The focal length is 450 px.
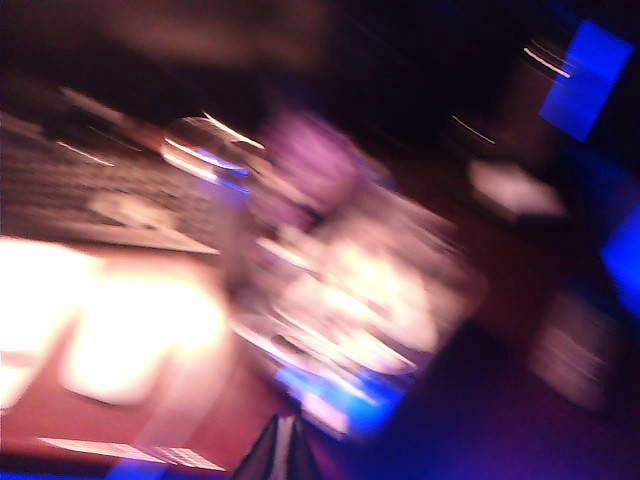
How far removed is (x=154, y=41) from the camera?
731 millimetres

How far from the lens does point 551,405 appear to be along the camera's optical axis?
490mm

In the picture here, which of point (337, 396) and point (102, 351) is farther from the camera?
point (102, 351)

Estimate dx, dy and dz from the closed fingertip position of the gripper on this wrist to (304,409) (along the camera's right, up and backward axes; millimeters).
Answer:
(-15, -133, -366)

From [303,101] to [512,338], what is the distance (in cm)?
54.8

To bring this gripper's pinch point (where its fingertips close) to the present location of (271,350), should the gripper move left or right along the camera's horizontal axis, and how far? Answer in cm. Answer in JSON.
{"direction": "left", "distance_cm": 4.2}

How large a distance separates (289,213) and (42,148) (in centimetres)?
39.3

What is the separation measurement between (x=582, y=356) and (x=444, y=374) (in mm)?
169

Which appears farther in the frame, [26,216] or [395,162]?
[395,162]

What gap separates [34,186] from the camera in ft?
2.089

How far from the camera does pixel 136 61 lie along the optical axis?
0.752 metres

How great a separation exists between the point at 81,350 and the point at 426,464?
0.378m

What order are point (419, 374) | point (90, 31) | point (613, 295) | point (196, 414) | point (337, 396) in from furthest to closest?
point (90, 31)
point (613, 295)
point (419, 374)
point (196, 414)
point (337, 396)

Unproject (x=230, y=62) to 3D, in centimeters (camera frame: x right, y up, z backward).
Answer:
(-16.3, 29.8, -76.0)

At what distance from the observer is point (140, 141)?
740 mm

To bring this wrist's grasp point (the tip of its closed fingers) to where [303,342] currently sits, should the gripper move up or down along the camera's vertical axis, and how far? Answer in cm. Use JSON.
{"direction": "down", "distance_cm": 5.9}

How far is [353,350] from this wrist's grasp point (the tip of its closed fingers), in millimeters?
346

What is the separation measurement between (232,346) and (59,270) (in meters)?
0.239

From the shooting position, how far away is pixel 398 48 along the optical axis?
2.925 feet

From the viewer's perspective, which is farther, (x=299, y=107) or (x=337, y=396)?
(x=299, y=107)

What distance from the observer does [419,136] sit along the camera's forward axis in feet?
2.661

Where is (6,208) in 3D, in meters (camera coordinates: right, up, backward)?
(-0.431, 0.044, -0.609)

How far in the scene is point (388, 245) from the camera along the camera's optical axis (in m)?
0.524

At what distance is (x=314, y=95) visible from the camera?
87.4cm

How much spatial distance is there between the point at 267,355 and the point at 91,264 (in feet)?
0.974

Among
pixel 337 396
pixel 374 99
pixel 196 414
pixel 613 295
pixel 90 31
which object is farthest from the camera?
pixel 374 99

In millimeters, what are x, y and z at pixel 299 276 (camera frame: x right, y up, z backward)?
(-32, -39, -500)
